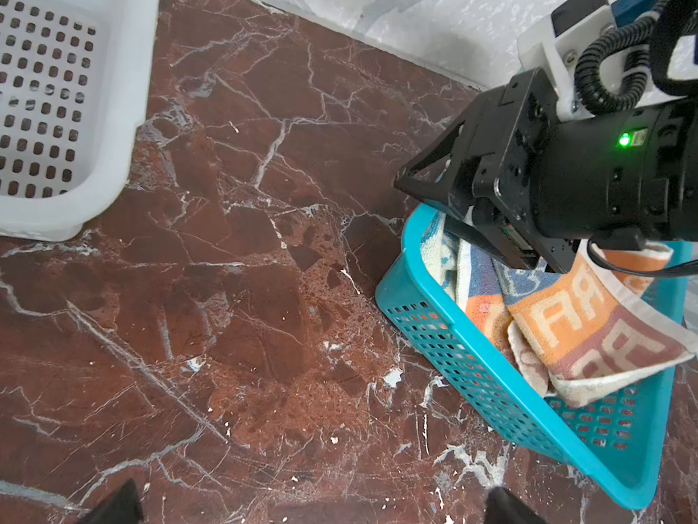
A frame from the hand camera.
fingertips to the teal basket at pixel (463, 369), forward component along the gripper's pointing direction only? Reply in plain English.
Counting only the direction the gripper points, the teal basket at pixel (463, 369) is ahead of the jaw tips by 7 in.
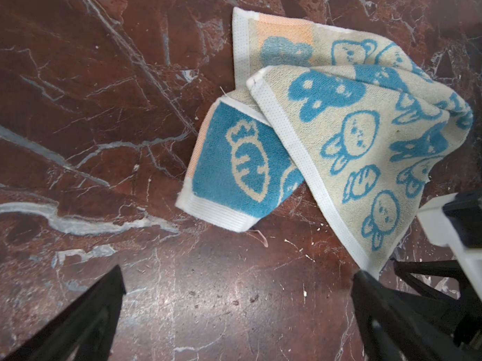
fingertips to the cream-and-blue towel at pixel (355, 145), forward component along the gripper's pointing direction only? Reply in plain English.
Counting only the direction the gripper points, the cream-and-blue towel at pixel (355, 145) is ahead of the jaw tips by 6 in.
